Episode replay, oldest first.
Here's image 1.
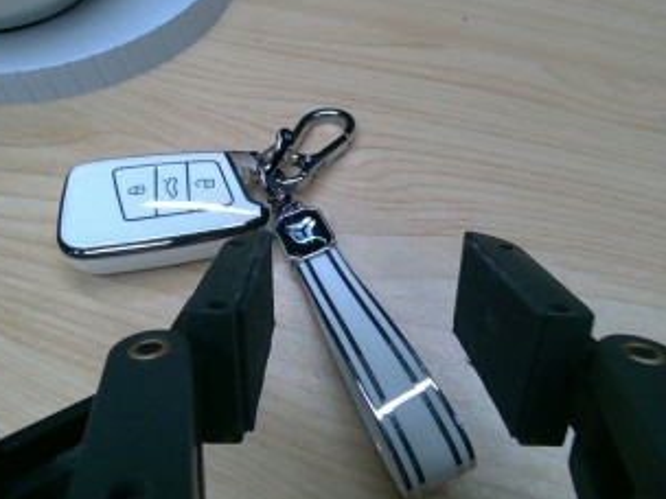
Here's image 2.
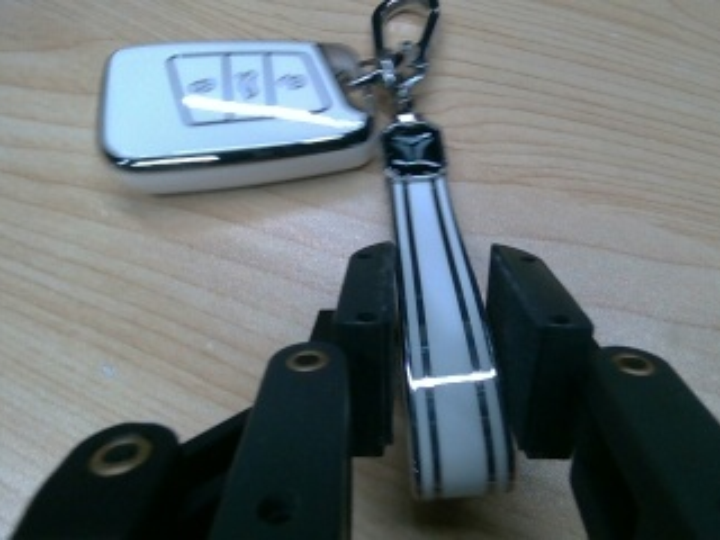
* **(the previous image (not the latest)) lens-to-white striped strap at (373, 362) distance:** 119 mm
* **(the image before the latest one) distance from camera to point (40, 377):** 137 mm
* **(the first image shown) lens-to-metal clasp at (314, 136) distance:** 183 mm
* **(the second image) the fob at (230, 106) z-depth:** 122 mm
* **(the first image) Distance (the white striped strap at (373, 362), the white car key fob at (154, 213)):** 80 mm
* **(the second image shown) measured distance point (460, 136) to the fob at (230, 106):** 61 mm
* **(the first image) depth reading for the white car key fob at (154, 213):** 145 mm
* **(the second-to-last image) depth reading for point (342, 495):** 119 mm
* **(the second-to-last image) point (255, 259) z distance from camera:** 89 mm
